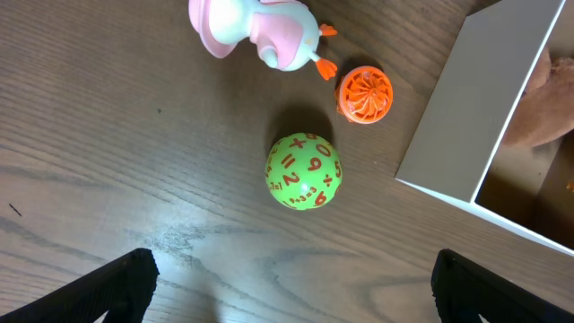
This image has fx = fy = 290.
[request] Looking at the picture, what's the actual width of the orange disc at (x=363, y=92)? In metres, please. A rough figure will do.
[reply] 0.05 metres or so.
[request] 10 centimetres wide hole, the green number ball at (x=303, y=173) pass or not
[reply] Yes
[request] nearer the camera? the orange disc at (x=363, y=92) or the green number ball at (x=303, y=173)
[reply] That's the green number ball.
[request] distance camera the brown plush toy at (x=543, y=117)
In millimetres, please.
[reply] About 239 millimetres.
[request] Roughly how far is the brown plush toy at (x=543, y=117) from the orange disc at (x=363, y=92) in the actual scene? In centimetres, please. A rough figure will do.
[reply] About 15 centimetres apart.
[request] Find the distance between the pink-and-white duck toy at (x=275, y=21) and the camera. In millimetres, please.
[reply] Depth: 219 millimetres.
